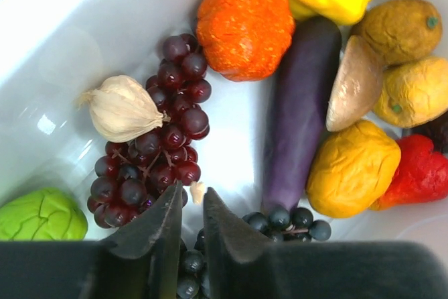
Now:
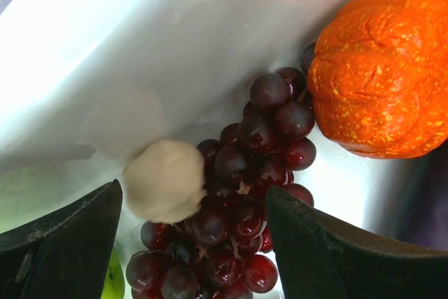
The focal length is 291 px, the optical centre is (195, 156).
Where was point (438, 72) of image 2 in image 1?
[263, 19]
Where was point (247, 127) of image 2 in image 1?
[163, 71]
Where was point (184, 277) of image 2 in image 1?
[136, 184]
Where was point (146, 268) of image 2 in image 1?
[106, 184]
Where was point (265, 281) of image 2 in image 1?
[194, 174]
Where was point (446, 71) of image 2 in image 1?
[267, 19]
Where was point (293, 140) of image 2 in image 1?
[195, 79]
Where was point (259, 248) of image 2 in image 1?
[186, 157]
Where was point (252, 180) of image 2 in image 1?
[172, 112]
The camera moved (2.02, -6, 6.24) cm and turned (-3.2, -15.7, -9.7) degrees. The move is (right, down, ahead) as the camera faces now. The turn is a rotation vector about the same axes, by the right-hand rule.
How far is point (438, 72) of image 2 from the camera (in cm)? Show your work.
Match in image 1: (263, 19)
Lens distortion: small
With the camera's turn undone = (263, 19) rotated by (3.2, 15.7, 9.7) degrees = (387, 3)
Shift in y = 3 - 72 = -69 px
Pixels from centre = 3 - 156 = -153 px
Depth = (focal length * move down - pixels from centre * move ahead) / shift = (291 * (-6) - (-153) * 6.24) / (-69) = (-1746 - (-954.72)) / (-69) = -791.28 / (-69) = 11.5 cm
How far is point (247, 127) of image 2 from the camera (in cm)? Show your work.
Match in image 1: (163, 71)
Lens distortion: small
With the camera's turn undone = (163, 71) rotated by (3.2, 15.7, 9.7) degrees = (260, 54)
Shift in y = 54 - 127 = -73 px
Pixels from centre = 54 - 156 = -102 px
Depth = (focal length * move down - pixels from centre * move ahead) / shift = (291 * (-6) - (-102) * 6.24) / (-73) = (-1746 - (-636.48)) / (-73) = -1109.52 / (-73) = 15.2 cm
